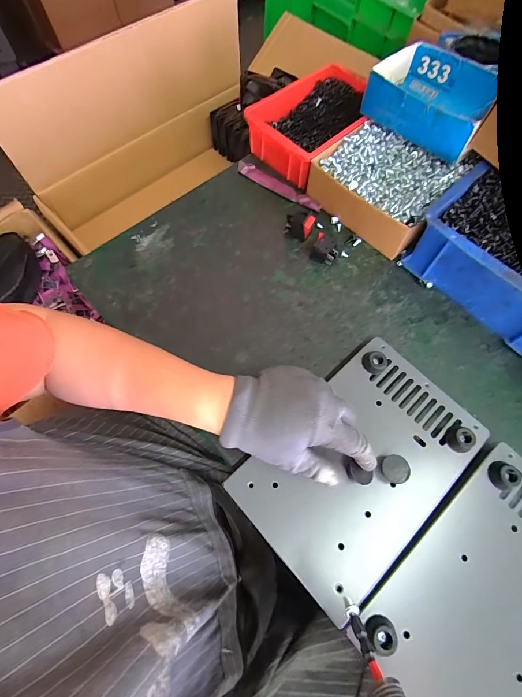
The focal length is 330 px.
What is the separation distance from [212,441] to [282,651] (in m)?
0.25

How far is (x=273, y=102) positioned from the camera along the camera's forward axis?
1.560 feet

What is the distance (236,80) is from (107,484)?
881mm

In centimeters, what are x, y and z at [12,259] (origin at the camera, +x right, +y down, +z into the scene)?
(-44.9, -16.0, 59.3)

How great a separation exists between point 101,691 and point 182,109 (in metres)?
0.90

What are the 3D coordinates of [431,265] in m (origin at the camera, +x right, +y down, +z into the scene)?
(0.204, -0.099, 0.394)

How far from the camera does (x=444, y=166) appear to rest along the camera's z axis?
41.9 cm

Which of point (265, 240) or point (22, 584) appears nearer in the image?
point (22, 584)

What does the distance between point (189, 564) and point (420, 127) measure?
0.57 m

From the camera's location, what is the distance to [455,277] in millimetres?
384

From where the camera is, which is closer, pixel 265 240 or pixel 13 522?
pixel 13 522

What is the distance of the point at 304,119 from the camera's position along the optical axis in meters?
0.51

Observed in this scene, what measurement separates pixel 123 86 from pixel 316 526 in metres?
0.78

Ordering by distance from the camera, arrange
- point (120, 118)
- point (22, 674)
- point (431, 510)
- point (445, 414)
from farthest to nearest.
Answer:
point (120, 118)
point (445, 414)
point (431, 510)
point (22, 674)

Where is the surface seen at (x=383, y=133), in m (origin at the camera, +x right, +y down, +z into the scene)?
(0.167, -0.294, 0.450)

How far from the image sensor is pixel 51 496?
0.22 m

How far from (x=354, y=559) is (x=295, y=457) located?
0.10 metres

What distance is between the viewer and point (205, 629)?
32.9 cm

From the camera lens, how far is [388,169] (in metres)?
0.44

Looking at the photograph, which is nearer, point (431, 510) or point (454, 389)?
point (431, 510)

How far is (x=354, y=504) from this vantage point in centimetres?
30.5

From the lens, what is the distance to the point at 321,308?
403 mm

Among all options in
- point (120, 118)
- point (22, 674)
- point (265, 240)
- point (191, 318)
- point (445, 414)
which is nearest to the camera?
point (22, 674)
